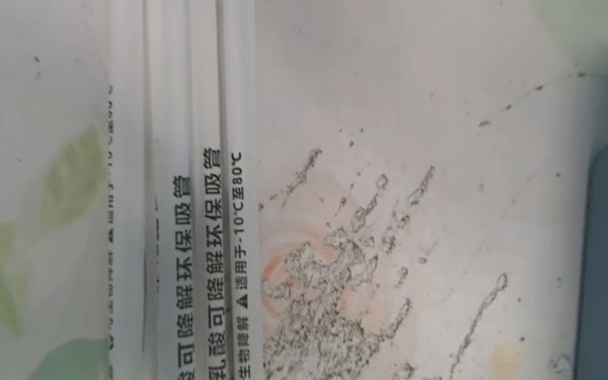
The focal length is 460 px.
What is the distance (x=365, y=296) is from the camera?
16.5 cm

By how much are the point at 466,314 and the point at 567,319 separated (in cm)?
4.4

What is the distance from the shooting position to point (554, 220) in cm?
19.5

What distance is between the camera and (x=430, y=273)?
175 millimetres

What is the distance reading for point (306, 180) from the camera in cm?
16.0

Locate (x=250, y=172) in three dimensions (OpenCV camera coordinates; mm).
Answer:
(-19, -5, 153)

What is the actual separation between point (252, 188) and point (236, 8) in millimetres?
59

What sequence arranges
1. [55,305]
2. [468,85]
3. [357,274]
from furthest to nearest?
[468,85]
[357,274]
[55,305]

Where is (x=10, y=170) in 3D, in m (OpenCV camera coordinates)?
(-0.088, -0.005, 0.127)

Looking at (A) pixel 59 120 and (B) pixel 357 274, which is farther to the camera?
(B) pixel 357 274

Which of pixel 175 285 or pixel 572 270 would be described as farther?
pixel 572 270

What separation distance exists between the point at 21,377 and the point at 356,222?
113mm

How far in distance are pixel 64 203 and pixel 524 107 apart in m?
0.174

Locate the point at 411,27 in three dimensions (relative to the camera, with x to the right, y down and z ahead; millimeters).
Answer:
(40, -58, 179)

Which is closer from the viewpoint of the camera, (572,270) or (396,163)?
(396,163)

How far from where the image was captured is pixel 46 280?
0.130m

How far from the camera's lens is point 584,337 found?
189 millimetres

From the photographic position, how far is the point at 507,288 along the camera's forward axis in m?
0.186

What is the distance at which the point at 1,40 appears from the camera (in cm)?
12.8

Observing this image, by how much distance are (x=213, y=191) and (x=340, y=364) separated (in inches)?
2.70

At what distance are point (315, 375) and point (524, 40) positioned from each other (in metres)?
0.147

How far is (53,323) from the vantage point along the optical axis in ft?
0.427

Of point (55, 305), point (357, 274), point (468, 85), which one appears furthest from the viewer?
point (468, 85)
